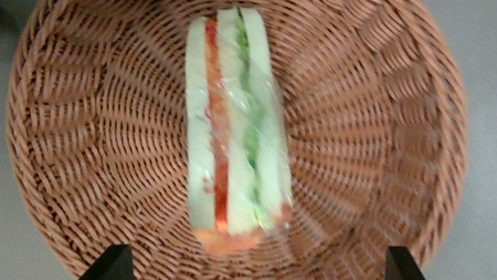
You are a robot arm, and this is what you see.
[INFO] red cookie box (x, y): Red cookie box not visible.
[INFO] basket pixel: column 71, row 121
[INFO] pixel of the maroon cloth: Not in frame.
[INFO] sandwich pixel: column 236, row 134
